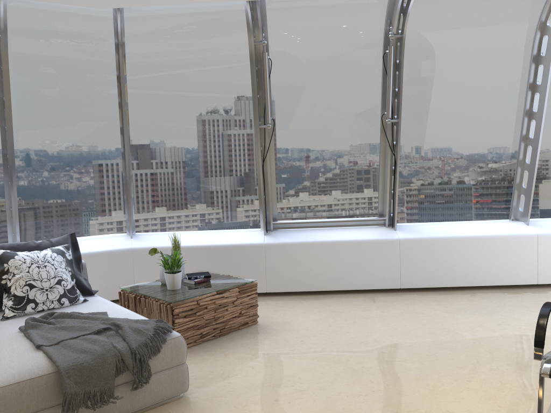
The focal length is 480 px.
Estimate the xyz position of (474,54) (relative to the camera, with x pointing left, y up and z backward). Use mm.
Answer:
(-2172, 1661, -5213)

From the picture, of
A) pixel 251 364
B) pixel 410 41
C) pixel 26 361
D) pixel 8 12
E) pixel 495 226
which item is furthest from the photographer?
pixel 495 226

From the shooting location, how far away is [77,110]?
5.28 metres

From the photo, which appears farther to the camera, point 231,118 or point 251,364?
point 231,118

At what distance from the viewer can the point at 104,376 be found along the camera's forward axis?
2669mm

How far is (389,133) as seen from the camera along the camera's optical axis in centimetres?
531

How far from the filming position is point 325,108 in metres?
5.46

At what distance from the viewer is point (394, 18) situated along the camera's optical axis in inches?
191

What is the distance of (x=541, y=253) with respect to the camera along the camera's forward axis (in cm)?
538

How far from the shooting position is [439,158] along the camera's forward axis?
18.5 ft

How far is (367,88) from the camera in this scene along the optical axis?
5.37 meters

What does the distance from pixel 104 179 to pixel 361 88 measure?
3.18 metres

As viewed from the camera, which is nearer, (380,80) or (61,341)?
(61,341)

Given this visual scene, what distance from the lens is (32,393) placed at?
98.3 inches

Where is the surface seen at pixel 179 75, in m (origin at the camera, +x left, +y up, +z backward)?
(1.07, 1.48, -5.37)

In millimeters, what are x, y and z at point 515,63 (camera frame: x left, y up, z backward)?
(-2631, 1568, -5236)

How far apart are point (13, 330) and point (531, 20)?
5561mm

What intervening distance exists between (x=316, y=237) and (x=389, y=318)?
135 cm

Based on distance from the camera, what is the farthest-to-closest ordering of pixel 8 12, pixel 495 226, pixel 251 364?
pixel 495 226 > pixel 8 12 > pixel 251 364

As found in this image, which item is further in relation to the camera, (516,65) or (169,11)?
(516,65)

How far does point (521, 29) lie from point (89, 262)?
5.33m

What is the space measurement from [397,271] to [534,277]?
60.2 inches

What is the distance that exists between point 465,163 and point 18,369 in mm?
4953
